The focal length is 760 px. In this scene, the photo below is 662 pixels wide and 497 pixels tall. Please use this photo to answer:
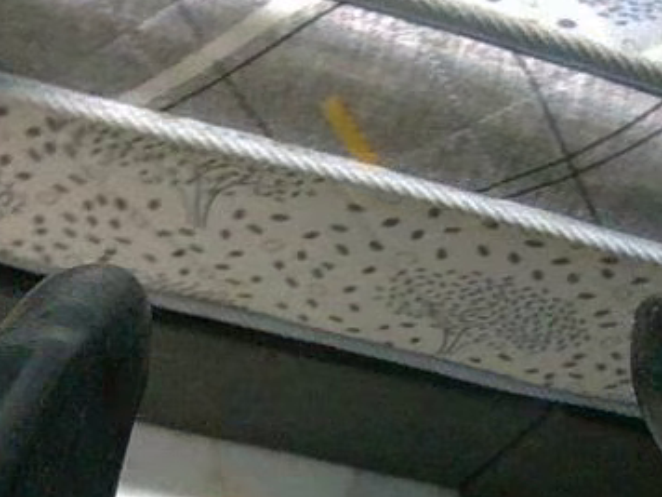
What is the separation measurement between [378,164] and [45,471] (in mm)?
257

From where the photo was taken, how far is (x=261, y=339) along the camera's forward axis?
44.4 cm

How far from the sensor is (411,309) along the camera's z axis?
38.9 centimetres

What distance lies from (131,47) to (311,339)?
206 millimetres

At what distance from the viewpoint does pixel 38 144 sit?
33.4 centimetres

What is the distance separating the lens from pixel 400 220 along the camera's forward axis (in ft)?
1.093

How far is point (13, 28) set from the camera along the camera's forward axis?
0.295m

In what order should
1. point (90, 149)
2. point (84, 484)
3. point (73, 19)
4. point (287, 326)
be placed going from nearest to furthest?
point (84, 484)
point (73, 19)
point (90, 149)
point (287, 326)

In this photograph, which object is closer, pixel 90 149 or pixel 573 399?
pixel 90 149

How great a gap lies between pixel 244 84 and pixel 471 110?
0.090 metres

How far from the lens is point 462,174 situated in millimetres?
312

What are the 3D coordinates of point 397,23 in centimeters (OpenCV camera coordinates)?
(2.6, -8.6, 29.0)

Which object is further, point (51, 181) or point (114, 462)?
point (51, 181)

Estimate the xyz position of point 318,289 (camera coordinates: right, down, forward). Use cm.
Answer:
(-0.6, 2.2, 38.9)

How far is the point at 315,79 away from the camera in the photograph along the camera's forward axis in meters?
0.296

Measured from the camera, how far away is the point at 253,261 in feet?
1.240

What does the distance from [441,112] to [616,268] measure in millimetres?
109

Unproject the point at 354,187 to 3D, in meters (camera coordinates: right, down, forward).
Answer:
(0.010, -0.025, 0.316)

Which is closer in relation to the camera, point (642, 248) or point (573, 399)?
point (642, 248)

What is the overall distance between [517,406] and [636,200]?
191 mm

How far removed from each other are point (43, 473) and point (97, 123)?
26.6 cm

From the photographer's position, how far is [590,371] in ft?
1.341

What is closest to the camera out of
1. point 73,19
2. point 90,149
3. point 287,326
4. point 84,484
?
point 84,484
